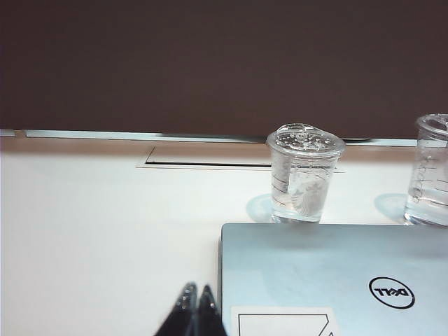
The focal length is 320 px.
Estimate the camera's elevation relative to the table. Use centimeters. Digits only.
24.8
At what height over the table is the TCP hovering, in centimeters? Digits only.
17.4
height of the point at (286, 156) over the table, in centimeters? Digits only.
11.0
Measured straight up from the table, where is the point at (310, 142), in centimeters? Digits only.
12.2
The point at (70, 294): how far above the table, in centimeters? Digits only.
0.0
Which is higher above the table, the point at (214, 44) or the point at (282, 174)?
point at (214, 44)
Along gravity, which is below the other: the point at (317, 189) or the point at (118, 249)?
point at (118, 249)
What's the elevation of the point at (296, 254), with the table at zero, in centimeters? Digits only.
1.9
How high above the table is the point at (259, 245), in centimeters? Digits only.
1.8
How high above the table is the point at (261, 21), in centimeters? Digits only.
25.7
